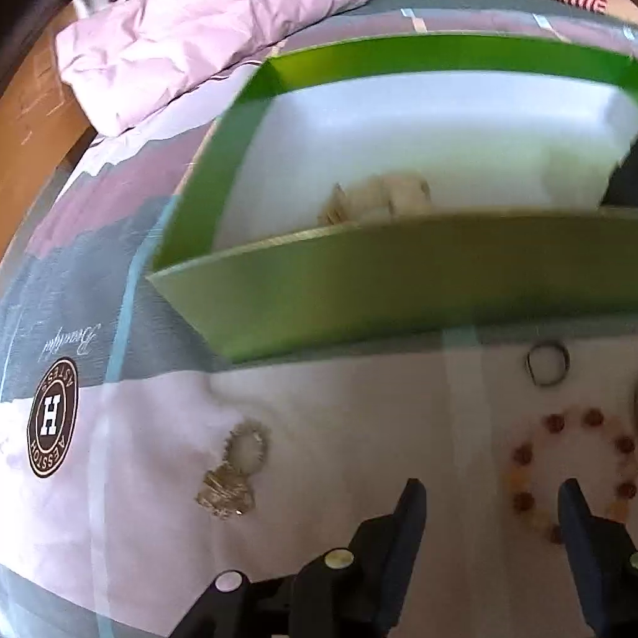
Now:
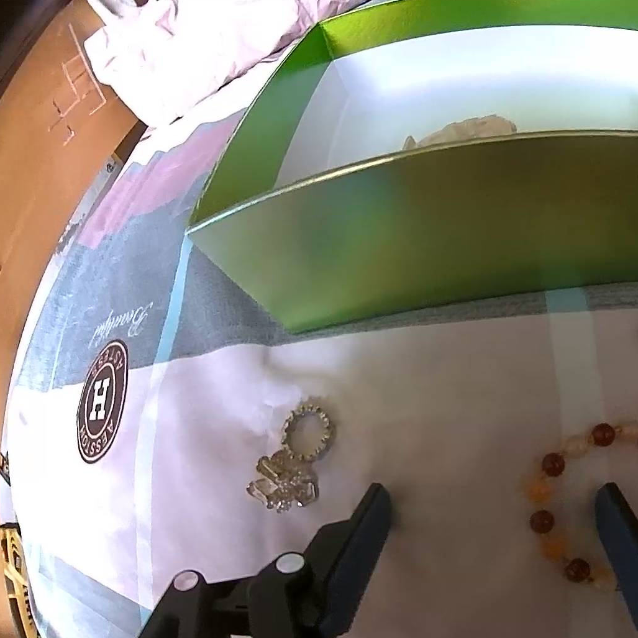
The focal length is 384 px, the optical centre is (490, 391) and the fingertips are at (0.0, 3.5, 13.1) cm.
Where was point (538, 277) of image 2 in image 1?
[441, 318]
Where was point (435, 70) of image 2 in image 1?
[368, 110]
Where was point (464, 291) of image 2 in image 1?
[376, 331]
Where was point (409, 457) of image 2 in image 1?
[332, 473]
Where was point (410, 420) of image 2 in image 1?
[331, 441]
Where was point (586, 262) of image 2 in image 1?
[475, 307]
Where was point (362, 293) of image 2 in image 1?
[292, 332]
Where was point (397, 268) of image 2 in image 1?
[323, 314]
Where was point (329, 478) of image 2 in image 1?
[263, 490]
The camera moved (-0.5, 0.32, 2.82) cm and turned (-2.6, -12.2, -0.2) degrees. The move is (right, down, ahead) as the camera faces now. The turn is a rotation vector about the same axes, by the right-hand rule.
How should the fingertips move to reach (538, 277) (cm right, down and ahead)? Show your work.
Match in image 1: (441, 318)
Lens distortion: too large to triangulate
Depth ≈ 13.1 cm
Right of the camera = (x - centre x) · depth / focal length = (538 - 490) · 13.1 / 384 = 1.6 cm
Down from the camera = (y - centre y) · depth / focal length = (277 - 391) · 13.1 / 384 = -3.9 cm
From the fingertips = (right, down, depth) - fingertips = (1.6, -3.9, 13.1) - (0.0, 3.5, 13.1) = (1.6, -7.4, 0.0) cm
Between the fingers? no
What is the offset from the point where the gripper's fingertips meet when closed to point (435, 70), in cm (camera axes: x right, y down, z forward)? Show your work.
Match in image 1: (368, 110)
Lens distortion: too large to triangulate
Depth ≈ 19.3 cm
Right of the camera ≈ -3.8 cm
Down from the camera ≈ -22.2 cm
From the fingertips = (right, down, depth) - fingertips = (-3.8, -22.2, 19.3) - (0.0, 3.5, 13.1) = (-3.8, -25.7, 6.2) cm
Between the fingers? no
